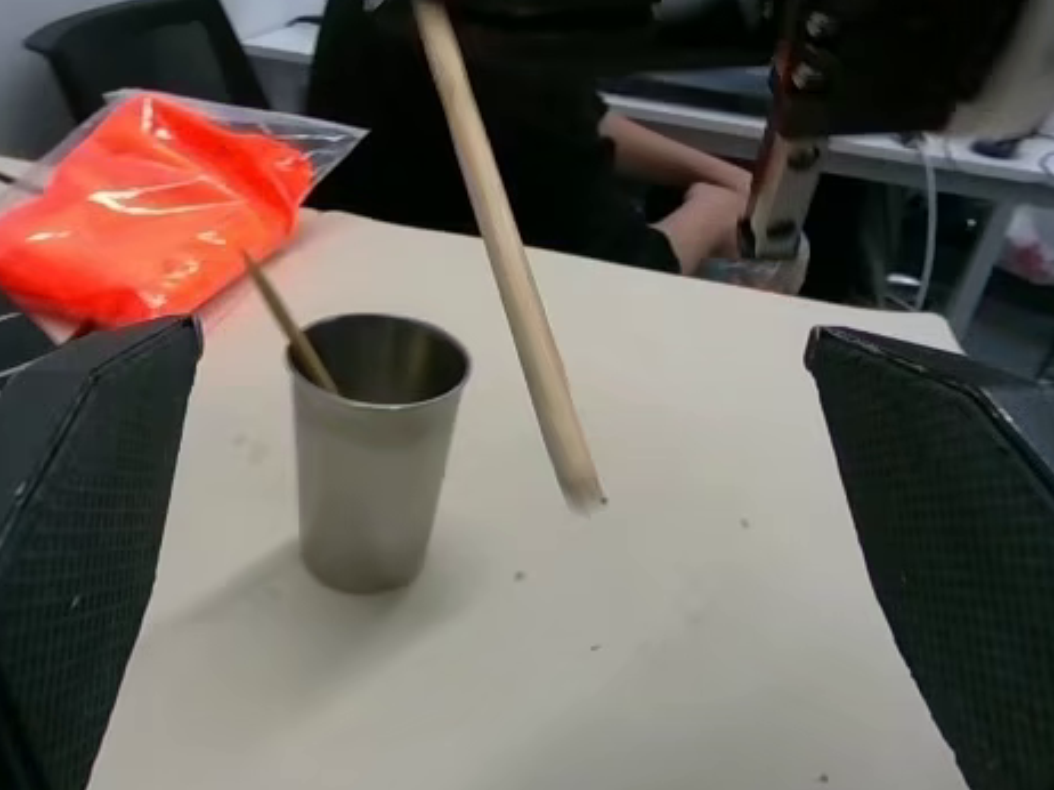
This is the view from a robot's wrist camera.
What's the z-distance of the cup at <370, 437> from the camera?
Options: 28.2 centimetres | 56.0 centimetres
28.2 centimetres
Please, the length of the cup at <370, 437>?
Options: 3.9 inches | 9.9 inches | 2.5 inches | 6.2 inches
3.9 inches
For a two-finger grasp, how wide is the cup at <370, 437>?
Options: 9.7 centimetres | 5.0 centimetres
5.0 centimetres
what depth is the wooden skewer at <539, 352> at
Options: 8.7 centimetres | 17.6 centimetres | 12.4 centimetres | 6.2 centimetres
12.4 centimetres
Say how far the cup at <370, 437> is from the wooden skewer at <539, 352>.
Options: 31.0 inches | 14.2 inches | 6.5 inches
6.5 inches
